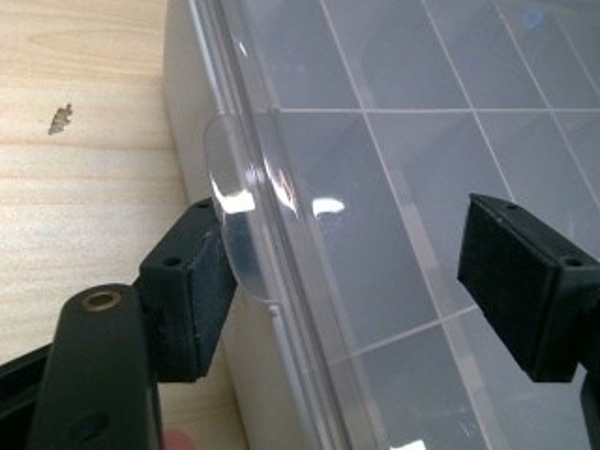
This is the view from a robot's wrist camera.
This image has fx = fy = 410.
Operator: Distance of the surface at (578, 160) from the lens, in inches? Digits only.
Robot: 8.1
Operator: From this vantage point, how far off is the surface at (10, 255), in inches? Digits only.
Robot: 5.6
Operator: How far does the camera sit from the surface at (254, 267), in inches? Digits only.
Robot: 3.4
